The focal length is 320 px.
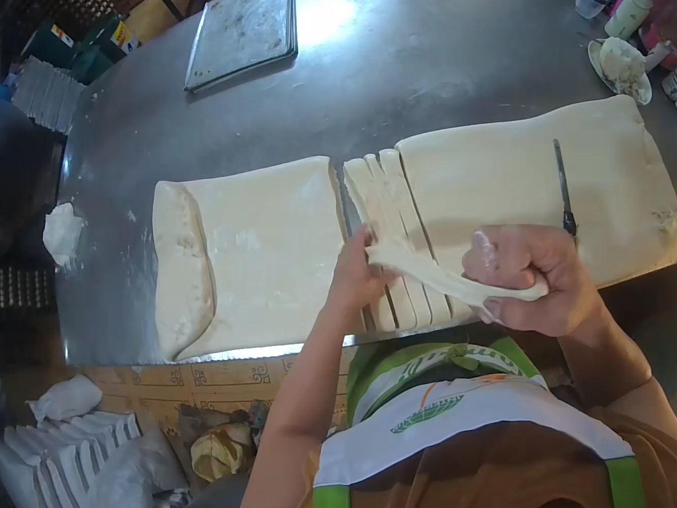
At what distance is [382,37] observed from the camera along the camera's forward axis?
2.131 feet

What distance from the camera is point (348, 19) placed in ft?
2.249

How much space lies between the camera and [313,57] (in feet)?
2.286

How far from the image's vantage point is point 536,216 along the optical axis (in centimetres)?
52.7

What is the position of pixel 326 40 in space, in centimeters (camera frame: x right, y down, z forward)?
(-5.4, -56.3, 69.4)

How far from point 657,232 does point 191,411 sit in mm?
2254

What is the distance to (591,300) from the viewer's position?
0.628 ft

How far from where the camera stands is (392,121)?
64.4 cm

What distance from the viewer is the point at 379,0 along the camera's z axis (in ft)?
2.191

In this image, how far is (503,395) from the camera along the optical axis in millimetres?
203

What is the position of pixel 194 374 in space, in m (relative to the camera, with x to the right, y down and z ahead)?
(-0.859, 0.678, 1.598)

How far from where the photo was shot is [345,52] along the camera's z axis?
674 mm

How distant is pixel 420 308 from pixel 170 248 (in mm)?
560

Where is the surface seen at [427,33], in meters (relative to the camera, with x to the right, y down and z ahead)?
(0.197, -0.553, 0.617)

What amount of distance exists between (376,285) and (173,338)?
0.479 metres
